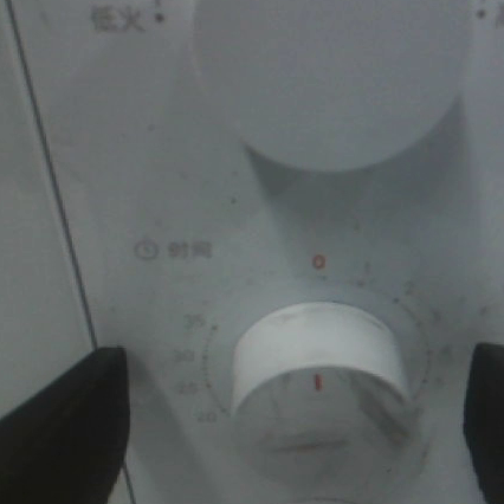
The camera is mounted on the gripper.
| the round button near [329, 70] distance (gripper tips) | 0.068 m |
